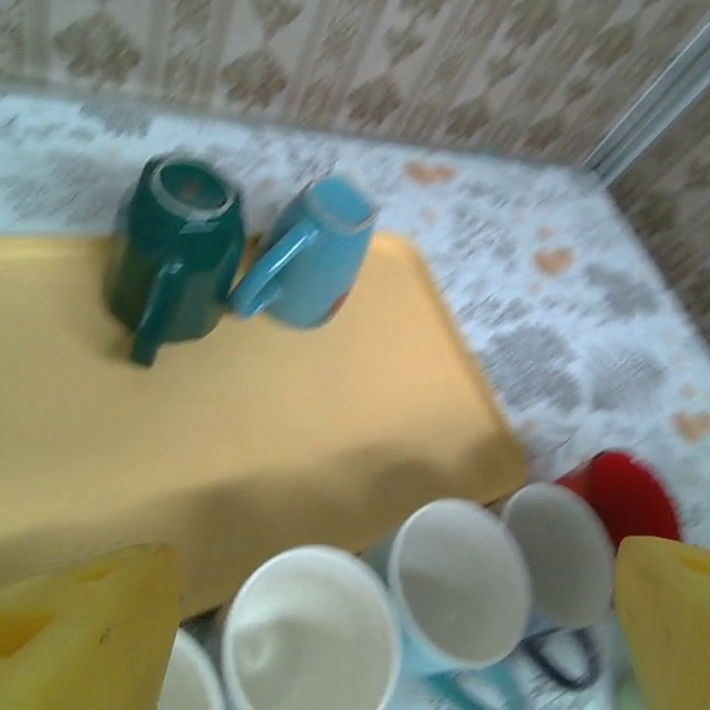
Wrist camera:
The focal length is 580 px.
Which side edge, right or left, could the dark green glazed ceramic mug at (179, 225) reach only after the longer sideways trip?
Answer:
right
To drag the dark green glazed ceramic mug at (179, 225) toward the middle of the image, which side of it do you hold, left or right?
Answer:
right
